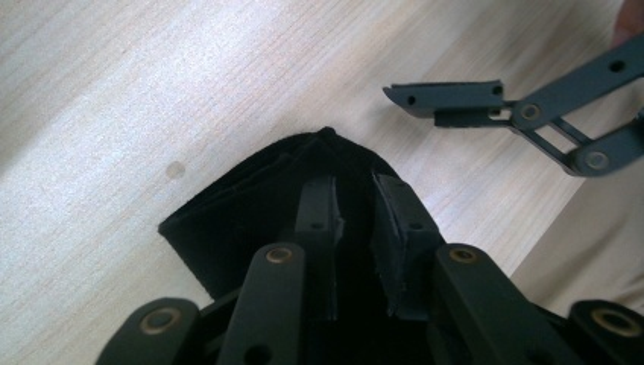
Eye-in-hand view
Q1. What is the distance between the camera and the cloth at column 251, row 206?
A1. I'd estimate 94 millimetres.

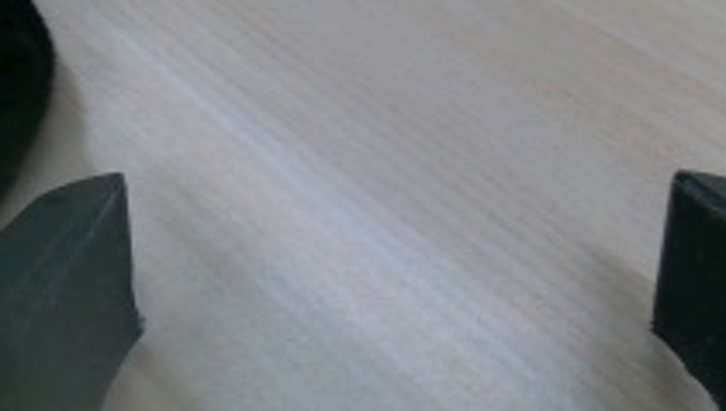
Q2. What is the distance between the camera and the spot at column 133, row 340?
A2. I'd estimate 105 millimetres.

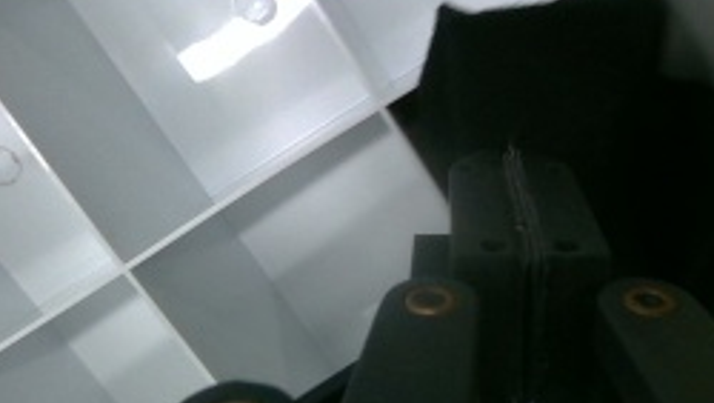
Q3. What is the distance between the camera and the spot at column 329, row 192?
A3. I'd estimate 180 millimetres.

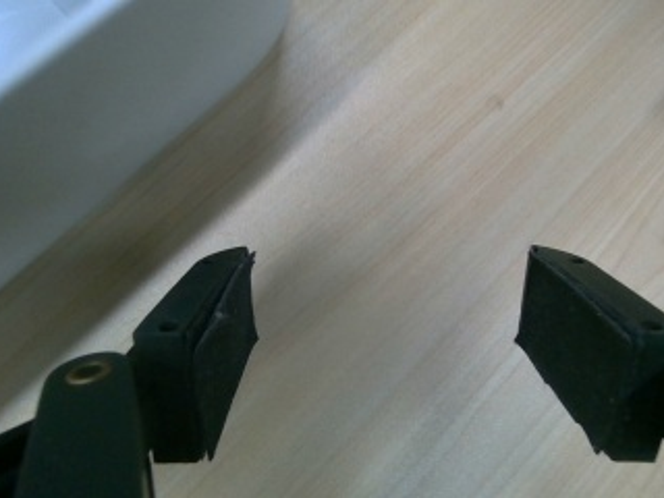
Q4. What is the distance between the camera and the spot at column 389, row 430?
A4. I'd estimate 143 millimetres.

